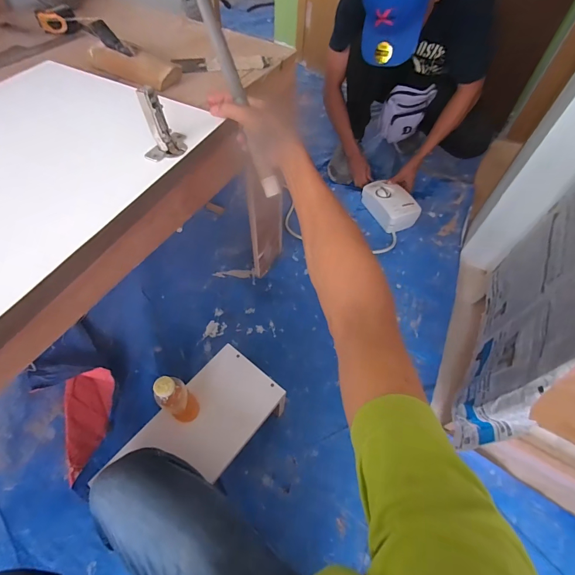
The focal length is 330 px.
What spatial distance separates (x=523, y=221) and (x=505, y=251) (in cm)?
10.8

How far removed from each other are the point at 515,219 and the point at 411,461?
1.01m

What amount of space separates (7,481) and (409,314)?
3.663ft

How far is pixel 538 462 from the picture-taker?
0.78m

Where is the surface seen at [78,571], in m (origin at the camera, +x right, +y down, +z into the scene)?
(-0.414, 0.563, 0.647)

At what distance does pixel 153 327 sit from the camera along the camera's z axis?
0.96m

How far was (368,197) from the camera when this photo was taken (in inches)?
51.14

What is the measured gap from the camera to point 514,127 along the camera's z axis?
1.53 meters

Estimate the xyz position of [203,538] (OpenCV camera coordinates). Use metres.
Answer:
(-0.114, 0.341, 0.444)

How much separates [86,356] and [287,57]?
33.52 inches

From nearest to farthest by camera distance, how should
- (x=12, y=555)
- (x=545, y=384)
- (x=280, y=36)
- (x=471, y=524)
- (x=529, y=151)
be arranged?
1. (x=471, y=524)
2. (x=545, y=384)
3. (x=12, y=555)
4. (x=529, y=151)
5. (x=280, y=36)

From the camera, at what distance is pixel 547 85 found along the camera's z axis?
1.37m

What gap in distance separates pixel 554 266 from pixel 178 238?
105.7cm

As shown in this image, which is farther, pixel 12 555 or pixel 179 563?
pixel 12 555

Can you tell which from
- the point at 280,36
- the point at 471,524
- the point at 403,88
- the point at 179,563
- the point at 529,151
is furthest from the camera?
the point at 280,36

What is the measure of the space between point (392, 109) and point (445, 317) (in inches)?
31.04

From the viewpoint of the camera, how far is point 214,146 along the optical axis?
1.526ft

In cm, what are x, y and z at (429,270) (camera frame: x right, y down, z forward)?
(48.9, -5.8, 112.6)

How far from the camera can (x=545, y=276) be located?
27.32 inches

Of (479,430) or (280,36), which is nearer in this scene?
(479,430)

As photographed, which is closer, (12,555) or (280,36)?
(12,555)

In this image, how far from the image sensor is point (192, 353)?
94.0 cm

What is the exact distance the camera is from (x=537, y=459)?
78.2cm
